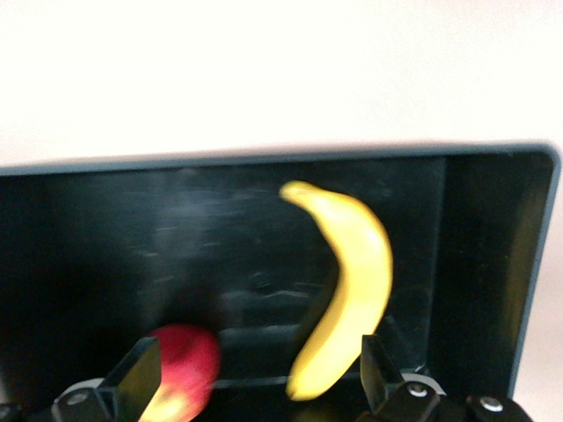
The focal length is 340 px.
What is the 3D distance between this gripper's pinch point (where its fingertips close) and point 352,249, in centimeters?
11.0

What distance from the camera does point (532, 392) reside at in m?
0.345

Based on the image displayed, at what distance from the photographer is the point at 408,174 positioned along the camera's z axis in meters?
0.268

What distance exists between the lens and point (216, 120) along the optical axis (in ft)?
0.821

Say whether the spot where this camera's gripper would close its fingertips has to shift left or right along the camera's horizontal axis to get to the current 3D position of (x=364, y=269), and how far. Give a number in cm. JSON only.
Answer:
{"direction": "right", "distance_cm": 6.9}

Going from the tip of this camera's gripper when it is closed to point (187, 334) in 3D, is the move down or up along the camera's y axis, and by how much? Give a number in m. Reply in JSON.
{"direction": "down", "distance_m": 0.036}

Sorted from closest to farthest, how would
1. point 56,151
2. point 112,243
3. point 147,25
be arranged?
point 147,25 < point 56,151 < point 112,243

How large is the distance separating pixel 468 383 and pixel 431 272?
0.088 metres

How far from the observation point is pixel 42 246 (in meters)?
0.246

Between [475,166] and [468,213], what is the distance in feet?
0.112

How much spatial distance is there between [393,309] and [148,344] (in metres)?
0.229

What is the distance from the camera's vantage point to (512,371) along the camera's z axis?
0.207m

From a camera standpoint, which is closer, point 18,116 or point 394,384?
point 394,384

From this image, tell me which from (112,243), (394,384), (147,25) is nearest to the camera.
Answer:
(394,384)

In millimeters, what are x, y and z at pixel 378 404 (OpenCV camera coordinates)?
(33, 66, 117)

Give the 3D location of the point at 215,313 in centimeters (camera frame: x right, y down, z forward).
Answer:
(-6.0, 8.7, 29.9)

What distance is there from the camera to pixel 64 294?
26.6 cm

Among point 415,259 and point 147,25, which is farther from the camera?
point 415,259

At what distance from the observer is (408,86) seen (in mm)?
249

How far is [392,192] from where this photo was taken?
272 mm

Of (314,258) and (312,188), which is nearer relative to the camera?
(312,188)

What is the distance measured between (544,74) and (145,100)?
0.961ft

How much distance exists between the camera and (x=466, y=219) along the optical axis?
0.246 metres

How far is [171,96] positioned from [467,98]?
21.9cm

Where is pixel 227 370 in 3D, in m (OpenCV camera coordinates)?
(-0.053, 0.147, 0.319)

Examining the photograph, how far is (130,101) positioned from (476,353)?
1.012 feet

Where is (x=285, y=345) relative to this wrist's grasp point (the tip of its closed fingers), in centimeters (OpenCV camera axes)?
(1.1, 5.9, 14.9)
